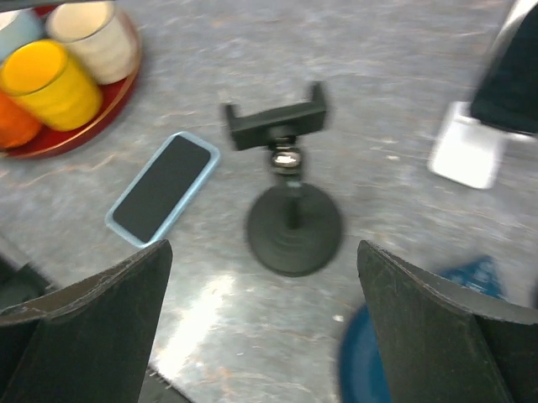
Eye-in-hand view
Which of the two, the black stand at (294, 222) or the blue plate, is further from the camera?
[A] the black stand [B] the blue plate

A

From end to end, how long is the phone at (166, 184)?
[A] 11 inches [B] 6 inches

B

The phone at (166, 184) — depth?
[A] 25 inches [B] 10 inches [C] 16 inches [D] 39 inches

C

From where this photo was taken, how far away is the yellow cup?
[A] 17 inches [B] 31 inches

A

